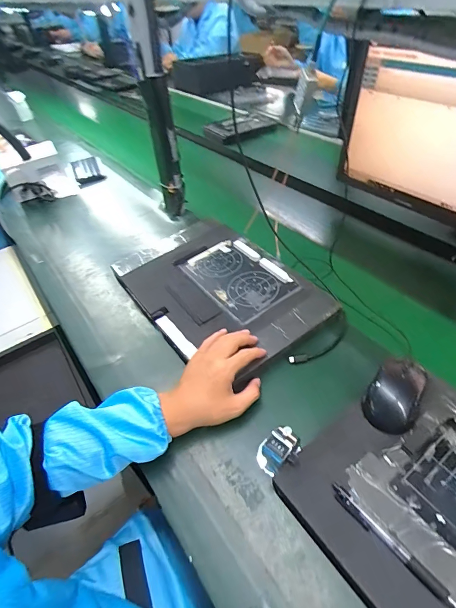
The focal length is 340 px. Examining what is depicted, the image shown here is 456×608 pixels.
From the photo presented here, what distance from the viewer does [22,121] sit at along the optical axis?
1.349 meters

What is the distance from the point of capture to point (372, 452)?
1.328 ft

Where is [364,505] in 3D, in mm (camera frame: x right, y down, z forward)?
(146, 216, 364)

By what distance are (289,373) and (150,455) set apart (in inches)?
8.98

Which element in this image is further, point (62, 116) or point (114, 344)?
point (62, 116)

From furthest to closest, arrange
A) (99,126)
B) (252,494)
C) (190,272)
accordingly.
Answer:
(99,126)
(190,272)
(252,494)

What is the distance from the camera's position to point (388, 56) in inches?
24.95

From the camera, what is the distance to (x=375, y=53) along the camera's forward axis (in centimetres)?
63.7

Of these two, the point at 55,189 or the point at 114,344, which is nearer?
the point at 114,344

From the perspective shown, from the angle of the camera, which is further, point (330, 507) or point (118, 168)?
point (118, 168)

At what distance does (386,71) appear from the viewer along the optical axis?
0.653 m

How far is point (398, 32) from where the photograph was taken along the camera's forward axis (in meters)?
0.348

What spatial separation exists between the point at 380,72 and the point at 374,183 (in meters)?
0.211

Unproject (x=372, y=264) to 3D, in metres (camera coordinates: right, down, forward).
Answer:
(0.349, -0.096, 0.821)

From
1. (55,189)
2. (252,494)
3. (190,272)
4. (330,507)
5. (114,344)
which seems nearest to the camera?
(330,507)

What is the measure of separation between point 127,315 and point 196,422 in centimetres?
26.4

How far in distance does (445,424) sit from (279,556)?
0.819 ft

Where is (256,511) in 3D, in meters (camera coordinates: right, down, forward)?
(0.032, 0.239, 0.391)

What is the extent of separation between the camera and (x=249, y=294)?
59.5 centimetres

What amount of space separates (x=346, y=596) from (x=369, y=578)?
0.039m

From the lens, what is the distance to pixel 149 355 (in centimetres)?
56.1

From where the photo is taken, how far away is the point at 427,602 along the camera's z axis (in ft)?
1.015

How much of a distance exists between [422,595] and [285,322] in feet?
1.131
